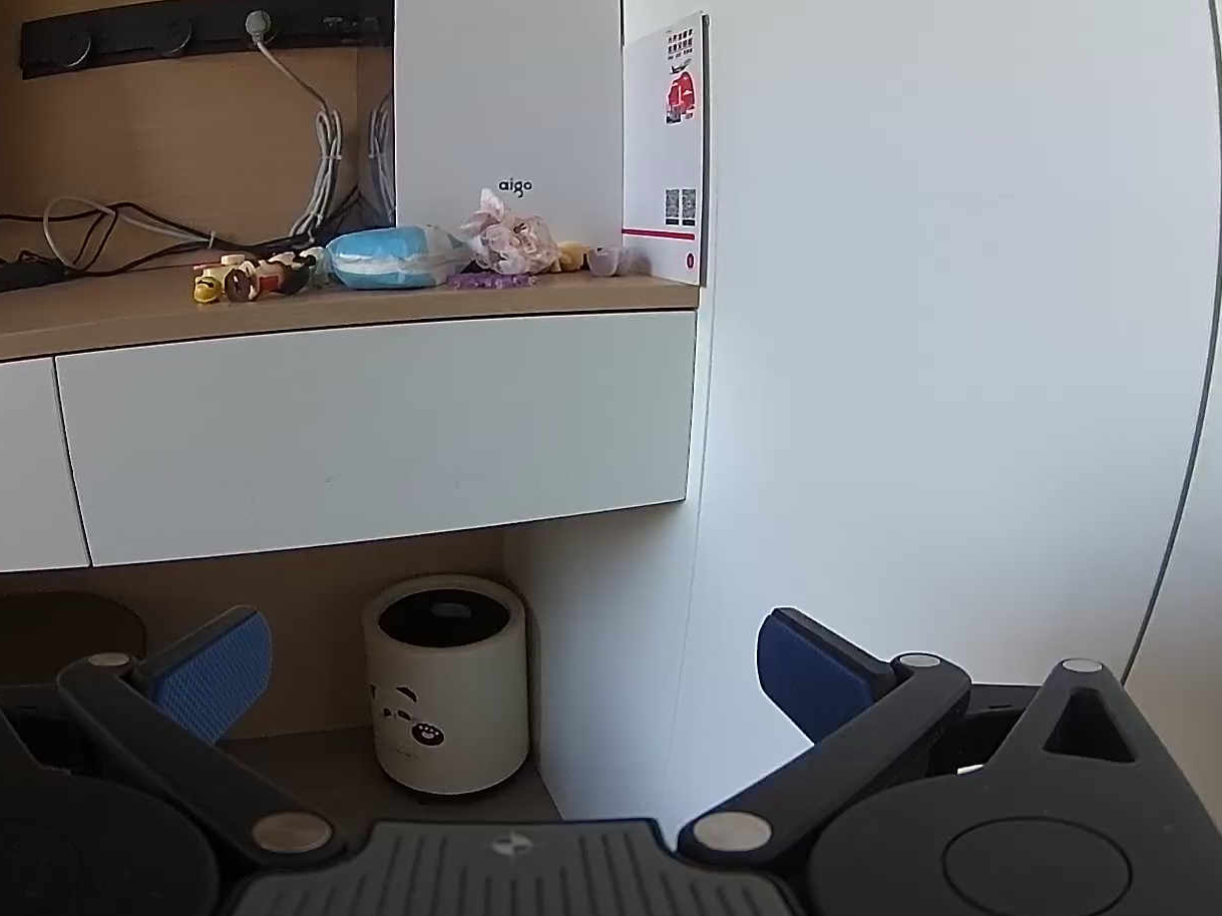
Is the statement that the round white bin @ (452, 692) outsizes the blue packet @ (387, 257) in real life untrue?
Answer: No.
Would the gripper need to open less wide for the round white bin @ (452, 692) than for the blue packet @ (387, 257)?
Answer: No.
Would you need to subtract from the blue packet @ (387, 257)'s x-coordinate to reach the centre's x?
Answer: No.
